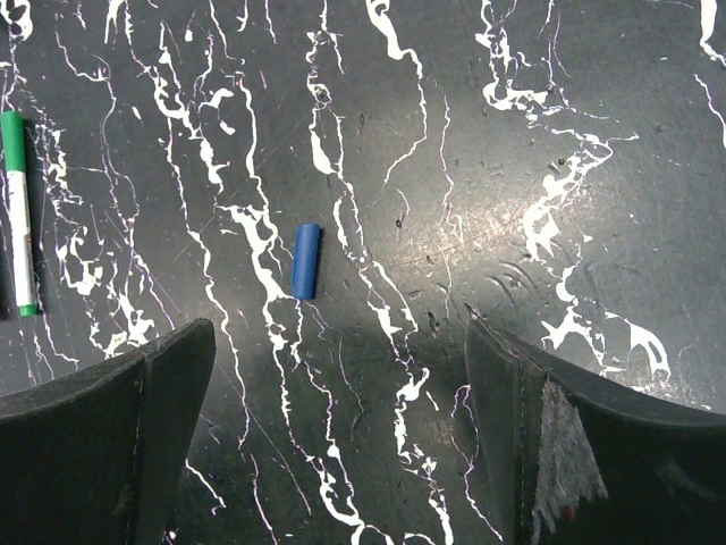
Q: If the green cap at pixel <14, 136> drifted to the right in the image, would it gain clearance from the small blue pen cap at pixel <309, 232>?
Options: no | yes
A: no
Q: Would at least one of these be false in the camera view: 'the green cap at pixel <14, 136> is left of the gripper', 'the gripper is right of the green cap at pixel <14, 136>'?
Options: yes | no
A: no
